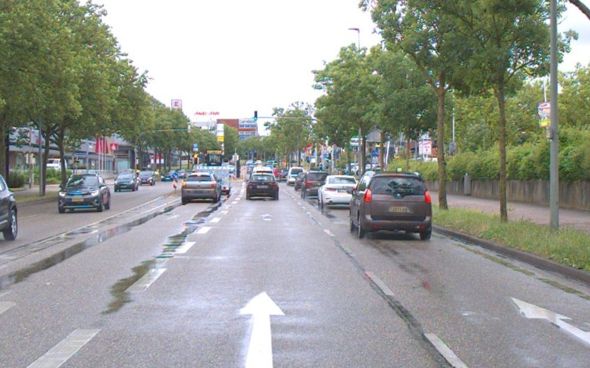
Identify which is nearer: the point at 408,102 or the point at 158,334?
the point at 158,334

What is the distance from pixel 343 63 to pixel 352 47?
7279 mm

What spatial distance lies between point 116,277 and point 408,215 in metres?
10.3

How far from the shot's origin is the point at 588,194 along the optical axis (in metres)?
34.8

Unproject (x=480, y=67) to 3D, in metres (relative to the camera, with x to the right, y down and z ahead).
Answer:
(4.46, -2.69, 23.15)

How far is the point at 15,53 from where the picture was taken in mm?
43486

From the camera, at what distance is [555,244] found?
17.9m

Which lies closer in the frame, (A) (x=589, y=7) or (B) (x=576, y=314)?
(B) (x=576, y=314)

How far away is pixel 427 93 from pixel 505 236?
59.5 feet

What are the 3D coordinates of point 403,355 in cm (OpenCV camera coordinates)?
(95, 142, 835)

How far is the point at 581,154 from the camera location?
34507 millimetres

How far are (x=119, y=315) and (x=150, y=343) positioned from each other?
167cm

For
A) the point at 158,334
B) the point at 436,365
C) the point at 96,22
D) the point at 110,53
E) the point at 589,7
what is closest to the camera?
the point at 436,365

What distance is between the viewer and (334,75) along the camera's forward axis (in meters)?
49.1

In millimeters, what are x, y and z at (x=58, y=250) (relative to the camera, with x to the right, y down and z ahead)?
(-4768, 1273, 19347)

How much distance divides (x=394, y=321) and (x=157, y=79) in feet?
184

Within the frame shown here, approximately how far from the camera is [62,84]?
144 ft

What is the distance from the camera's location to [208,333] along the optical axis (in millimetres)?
9335

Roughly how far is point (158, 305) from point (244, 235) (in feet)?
41.7

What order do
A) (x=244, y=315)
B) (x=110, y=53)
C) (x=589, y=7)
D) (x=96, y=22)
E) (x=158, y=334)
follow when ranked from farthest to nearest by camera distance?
1. (x=110, y=53)
2. (x=96, y=22)
3. (x=589, y=7)
4. (x=244, y=315)
5. (x=158, y=334)

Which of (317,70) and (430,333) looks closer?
(430,333)

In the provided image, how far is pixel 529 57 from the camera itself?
2435 centimetres

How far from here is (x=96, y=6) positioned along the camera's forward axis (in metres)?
54.3
